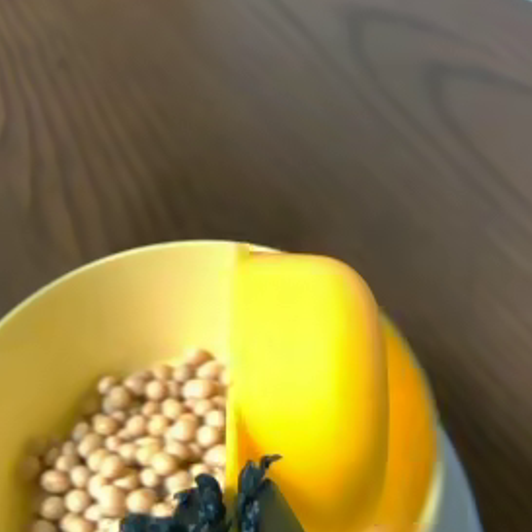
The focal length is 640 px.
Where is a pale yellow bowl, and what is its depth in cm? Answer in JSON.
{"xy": [133, 310], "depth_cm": 19.1}
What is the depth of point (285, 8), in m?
0.439
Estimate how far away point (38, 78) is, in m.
0.417
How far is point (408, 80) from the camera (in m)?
0.368
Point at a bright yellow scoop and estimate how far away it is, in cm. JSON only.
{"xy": [306, 394], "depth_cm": 10.8}
